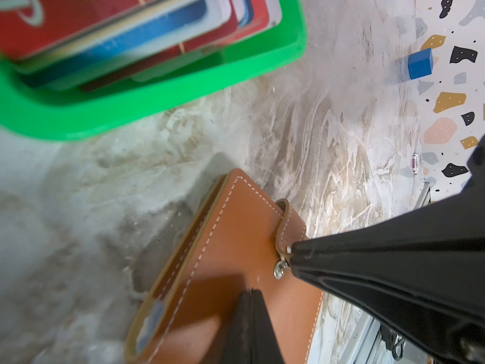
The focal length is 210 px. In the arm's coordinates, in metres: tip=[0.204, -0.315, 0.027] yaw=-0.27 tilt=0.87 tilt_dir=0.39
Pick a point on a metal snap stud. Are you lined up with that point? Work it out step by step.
Metal snap stud: at (280, 269)
Where the gripper would land if lowered straight down: (221, 291)
Gap right in the picture ≈ 0.026 m
Gap up in the picture ≈ 0.008 m
Picture right, in the arm's axes = (cos(yaw), sin(yaw)) = (cos(-0.27), sin(-0.27)) = (0.964, -0.267)
Picture up, in the arm's axes = (-sin(yaw), cos(yaw)) = (0.267, 0.964)
Move = gap right · picture right + gap up · picture up = 0.026 · (0.964, -0.267) + 0.008 · (0.267, 0.964) = (0.027, 0.001) m
New position = tip + move = (0.204, -0.315) + (0.027, 0.001) = (0.231, -0.314) m
Distance to move = √(0.027² + 0.001²) = 0.027 m
Lined up (within 0.02 m)? 0.027 ≥ 0.02, so no
